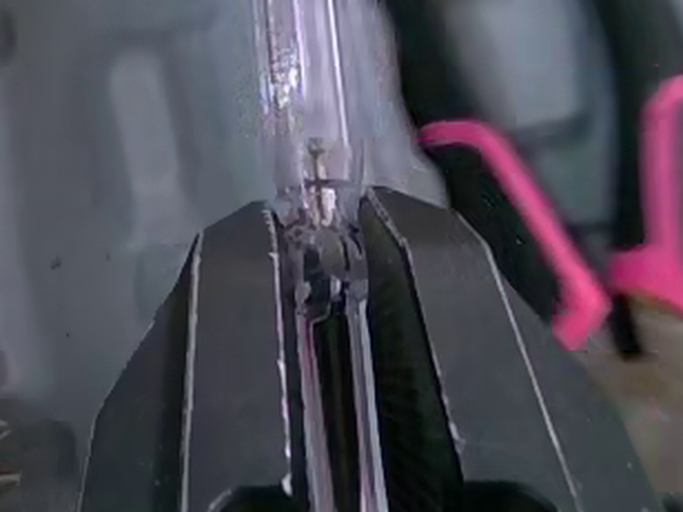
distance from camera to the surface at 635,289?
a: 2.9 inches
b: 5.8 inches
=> b
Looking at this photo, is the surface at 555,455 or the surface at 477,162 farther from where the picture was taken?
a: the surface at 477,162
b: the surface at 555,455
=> a
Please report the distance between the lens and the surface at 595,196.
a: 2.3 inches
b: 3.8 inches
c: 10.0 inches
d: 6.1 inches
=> d
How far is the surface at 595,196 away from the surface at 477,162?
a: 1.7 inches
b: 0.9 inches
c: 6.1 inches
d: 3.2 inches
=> b
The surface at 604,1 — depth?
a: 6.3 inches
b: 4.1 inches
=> a
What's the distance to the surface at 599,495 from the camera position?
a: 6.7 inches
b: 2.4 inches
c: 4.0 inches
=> b
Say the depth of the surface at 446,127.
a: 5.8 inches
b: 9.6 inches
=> a
